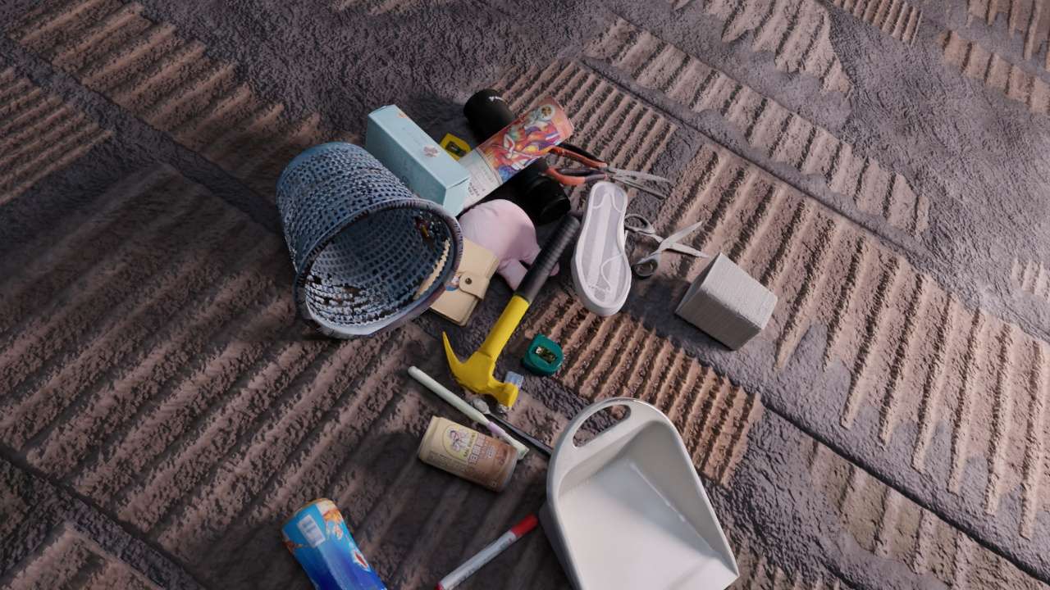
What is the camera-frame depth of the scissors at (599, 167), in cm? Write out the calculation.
Edges: (557, 145), (670, 183)
Actual span across the line of sight ≈ 18.6 cm
Span in pixels = √((670 - 557)² + (183 - 145)²) = 119 px
Focal length ≈ 750 px
Depth = focal length × actual span / span in pixels = 750 × 18.6 / 119 = 117.2 cm
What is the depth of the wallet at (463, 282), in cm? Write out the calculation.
Edges: (481, 246), (437, 313)
Actual span across the line of sight ≈ 11.3 cm
Span in pixels = √((481 - 437)² + (313 - 246)²) = 80 px
Depth = focal length × actual span / span in pixels = 750 × 11.3 / 80 = 105.9 cm
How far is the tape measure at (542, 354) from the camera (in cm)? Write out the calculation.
Edges: (528, 346), (561, 366)
Actual span across the line of sight ≈ 5.3 cm
Span in pixels = √((561 - 528)² + (366 - 346)²) = 39 px
Depth = focal length × actual span / span in pixels = 750 × 5.3 / 39 = 101.9 cm
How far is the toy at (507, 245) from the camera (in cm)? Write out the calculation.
Edges: (466, 211), (524, 275)
Actual span across the line of sight ≈ 12.9 cm
Span in pixels = √((524 - 466)² + (275 - 211)²) = 86 px
Depth = focal length × actual span / span in pixels = 750 × 12.9 / 86 = 112.5 cm
